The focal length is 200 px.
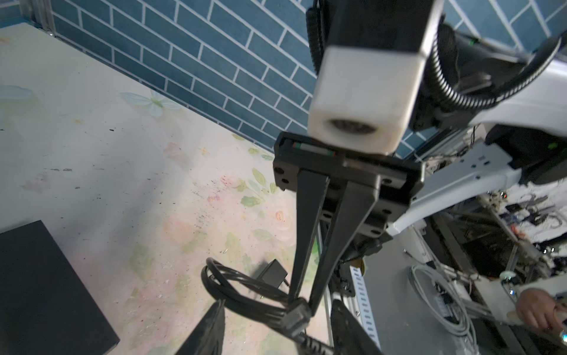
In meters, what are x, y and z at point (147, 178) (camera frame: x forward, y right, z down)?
(0.349, -0.225, -0.025)

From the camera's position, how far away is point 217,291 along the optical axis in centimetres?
11.6

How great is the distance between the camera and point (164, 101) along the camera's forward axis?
1.578 feet

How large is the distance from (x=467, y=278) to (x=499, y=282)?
9.0 cm

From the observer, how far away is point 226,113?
1.938 ft

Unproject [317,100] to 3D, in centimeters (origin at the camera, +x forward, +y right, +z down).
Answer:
(6.7, 1.4, -2.9)

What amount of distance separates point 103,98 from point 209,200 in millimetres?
280

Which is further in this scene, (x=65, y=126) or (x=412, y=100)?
(x=65, y=126)

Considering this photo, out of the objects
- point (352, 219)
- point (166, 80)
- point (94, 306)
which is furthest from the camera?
point (166, 80)

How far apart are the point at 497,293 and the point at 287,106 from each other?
999mm

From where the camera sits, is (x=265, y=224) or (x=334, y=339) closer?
(x=334, y=339)

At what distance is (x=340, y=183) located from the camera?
0.131 meters

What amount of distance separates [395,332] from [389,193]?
48.5 centimetres

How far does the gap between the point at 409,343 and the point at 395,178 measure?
53.4cm

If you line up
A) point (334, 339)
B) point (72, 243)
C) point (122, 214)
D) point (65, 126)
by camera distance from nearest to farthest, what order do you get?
1. point (334, 339)
2. point (72, 243)
3. point (122, 214)
4. point (65, 126)

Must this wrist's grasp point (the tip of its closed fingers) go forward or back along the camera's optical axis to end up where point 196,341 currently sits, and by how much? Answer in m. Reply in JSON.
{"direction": "back", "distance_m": 0.025}

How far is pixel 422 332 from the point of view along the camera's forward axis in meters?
0.513

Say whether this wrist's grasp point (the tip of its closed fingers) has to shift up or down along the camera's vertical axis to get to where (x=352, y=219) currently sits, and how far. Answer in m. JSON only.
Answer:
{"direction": "up", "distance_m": 0.036}

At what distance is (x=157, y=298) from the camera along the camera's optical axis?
0.876ft

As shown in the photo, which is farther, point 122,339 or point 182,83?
point 182,83

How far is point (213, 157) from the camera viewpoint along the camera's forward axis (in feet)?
1.506

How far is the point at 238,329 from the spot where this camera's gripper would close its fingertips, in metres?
0.250

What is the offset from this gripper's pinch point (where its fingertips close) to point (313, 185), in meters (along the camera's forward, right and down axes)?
(0.037, 0.025, -0.055)

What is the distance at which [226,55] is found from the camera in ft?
1.595

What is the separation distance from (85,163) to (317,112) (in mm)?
394

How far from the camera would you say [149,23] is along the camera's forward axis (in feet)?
1.468

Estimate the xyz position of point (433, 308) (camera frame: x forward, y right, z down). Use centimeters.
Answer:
(59.5, 47.4, 32.0)
